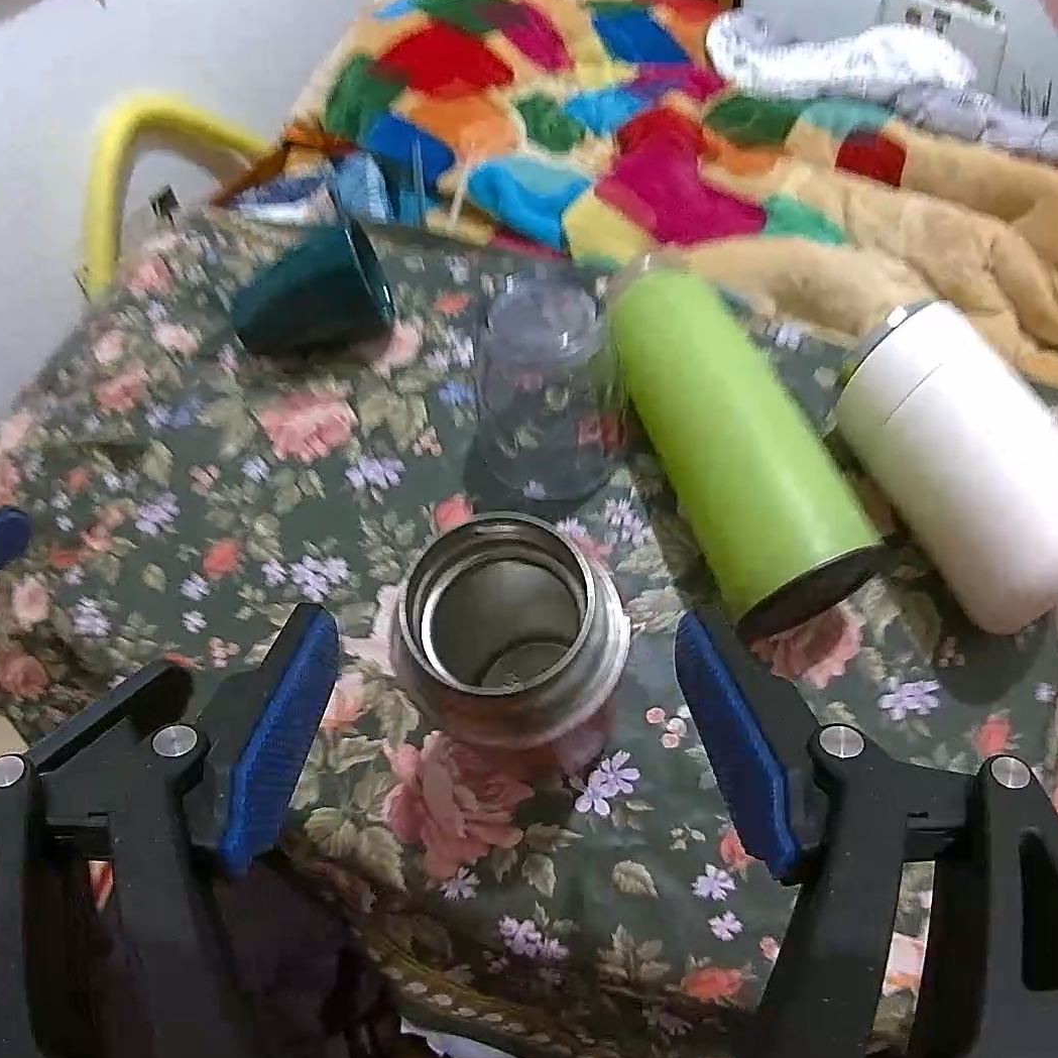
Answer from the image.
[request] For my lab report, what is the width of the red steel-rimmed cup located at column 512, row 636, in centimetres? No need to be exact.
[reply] Approx. 6 centimetres
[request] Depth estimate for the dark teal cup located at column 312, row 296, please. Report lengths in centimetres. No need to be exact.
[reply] Approx. 33 centimetres
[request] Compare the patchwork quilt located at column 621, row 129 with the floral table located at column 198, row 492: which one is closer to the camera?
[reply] The floral table
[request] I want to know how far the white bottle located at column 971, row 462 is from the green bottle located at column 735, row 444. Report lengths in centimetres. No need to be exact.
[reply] Approx. 10 centimetres
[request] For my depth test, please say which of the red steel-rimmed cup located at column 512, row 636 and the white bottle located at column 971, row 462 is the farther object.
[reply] The white bottle
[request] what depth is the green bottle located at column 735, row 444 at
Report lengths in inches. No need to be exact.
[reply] Approx. 9 inches
